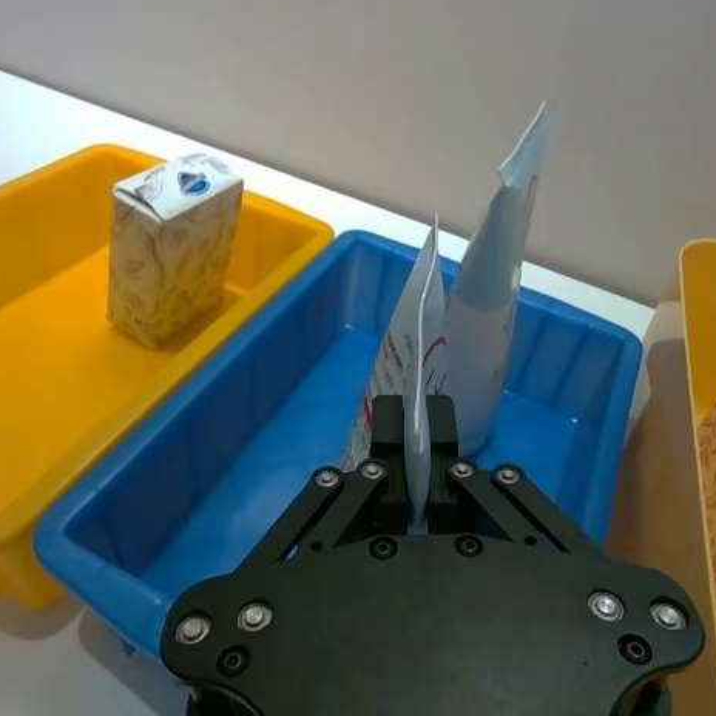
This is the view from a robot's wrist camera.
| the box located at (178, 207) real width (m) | 0.061 |
